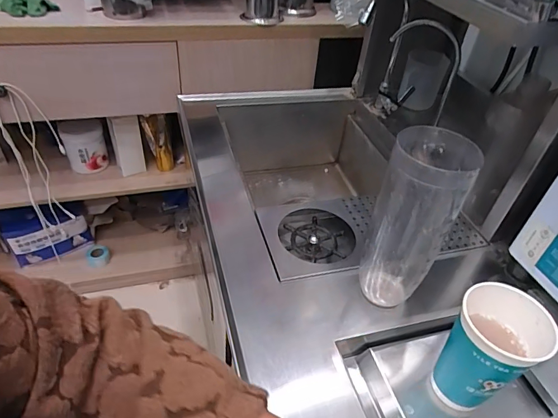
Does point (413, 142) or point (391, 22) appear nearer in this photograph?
point (413, 142)

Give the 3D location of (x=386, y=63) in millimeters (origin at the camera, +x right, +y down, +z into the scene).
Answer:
(232, -315, 877)

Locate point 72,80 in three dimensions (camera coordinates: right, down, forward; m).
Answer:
(-0.489, -0.306, 0.965)

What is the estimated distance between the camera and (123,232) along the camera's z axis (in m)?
1.55

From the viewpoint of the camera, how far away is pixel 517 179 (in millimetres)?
582

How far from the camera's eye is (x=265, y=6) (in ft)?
3.21

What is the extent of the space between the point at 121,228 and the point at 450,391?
1362 mm

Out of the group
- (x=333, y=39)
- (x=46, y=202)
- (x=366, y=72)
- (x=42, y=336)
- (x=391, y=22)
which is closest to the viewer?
(x=42, y=336)

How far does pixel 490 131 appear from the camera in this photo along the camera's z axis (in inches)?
27.46

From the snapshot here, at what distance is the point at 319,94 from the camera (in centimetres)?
96.1

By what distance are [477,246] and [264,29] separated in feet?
2.19

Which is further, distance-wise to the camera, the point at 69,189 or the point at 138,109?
the point at 69,189

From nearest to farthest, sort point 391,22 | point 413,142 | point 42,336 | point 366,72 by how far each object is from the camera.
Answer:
point 42,336 < point 413,142 < point 391,22 < point 366,72

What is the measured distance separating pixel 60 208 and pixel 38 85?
359 millimetres

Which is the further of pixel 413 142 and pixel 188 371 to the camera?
pixel 413 142

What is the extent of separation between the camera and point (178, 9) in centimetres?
100.7

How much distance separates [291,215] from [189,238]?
921 mm

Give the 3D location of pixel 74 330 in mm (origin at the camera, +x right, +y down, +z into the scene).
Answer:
(-140, 83, 279)

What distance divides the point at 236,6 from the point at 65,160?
707mm

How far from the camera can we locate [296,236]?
0.63 meters

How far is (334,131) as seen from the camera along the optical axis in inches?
39.72

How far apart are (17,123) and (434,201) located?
983 millimetres

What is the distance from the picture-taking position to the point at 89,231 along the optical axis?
1483mm
